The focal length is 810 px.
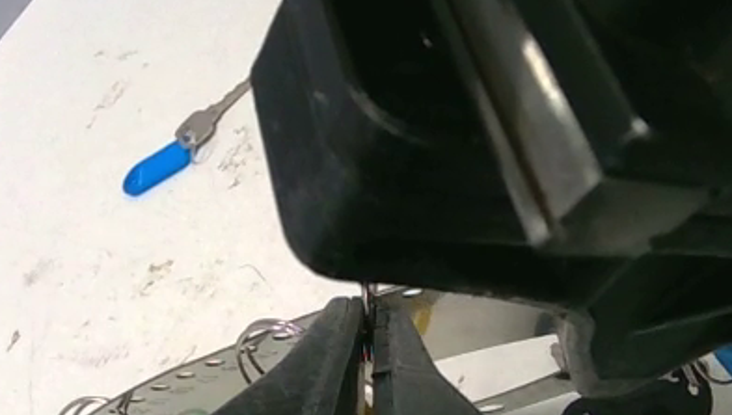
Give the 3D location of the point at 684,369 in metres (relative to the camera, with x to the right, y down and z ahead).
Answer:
(0.086, 0.044, 0.213)

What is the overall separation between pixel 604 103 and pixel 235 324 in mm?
306

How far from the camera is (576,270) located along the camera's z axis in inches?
3.23

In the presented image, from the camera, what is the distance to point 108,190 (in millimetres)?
444

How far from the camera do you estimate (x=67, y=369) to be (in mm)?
382

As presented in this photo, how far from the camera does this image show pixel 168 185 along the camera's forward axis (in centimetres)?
41.6

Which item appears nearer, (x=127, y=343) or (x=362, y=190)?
(x=362, y=190)

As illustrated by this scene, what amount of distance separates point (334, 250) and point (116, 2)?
55.1 centimetres

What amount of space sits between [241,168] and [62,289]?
116mm

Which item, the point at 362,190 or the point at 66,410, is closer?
the point at 362,190

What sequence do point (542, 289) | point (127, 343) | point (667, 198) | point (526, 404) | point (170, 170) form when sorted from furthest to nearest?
1. point (170, 170)
2. point (127, 343)
3. point (526, 404)
4. point (542, 289)
5. point (667, 198)

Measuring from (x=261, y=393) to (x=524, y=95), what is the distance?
0.200 ft

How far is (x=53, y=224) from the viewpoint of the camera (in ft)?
1.50

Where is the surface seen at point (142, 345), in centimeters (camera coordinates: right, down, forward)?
(-9.9, 6.2, 36.2)

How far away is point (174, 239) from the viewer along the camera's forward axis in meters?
0.39

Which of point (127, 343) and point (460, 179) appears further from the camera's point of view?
point (127, 343)

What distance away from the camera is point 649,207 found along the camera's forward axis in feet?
0.15

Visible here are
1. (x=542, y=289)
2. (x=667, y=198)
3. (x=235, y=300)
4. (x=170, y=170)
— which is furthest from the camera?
(x=170, y=170)

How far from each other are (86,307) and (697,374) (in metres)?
0.29

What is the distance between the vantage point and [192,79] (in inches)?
18.04

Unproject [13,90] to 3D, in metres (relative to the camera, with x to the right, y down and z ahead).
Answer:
(-0.247, -0.082, 0.578)

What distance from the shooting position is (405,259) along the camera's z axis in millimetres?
66

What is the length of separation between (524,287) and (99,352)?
0.33m
